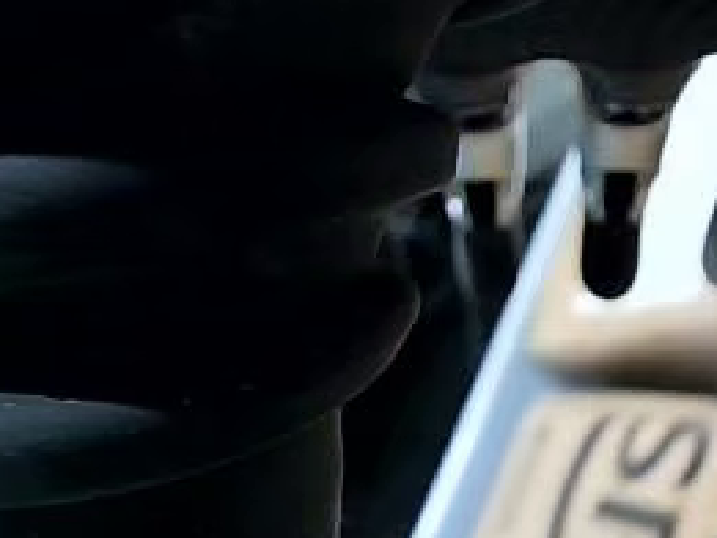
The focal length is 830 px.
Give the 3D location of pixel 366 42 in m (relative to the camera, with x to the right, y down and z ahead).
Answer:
(0.001, -0.015, 0.058)

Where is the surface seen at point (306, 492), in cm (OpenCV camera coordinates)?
(-0.4, 1.9, 7.2)

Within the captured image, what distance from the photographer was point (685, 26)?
0.08m

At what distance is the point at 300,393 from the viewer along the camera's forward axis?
61 millimetres

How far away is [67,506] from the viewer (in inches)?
2.49

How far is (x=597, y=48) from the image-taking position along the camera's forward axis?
8.9 cm

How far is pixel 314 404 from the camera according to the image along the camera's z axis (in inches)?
2.47

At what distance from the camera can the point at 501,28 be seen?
0.09 meters

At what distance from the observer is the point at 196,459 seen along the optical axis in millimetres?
58

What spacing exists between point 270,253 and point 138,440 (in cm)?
1.5

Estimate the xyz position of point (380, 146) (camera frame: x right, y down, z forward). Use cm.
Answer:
(0.2, -0.8, 6.1)

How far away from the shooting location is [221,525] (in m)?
0.07

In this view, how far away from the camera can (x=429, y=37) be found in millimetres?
61
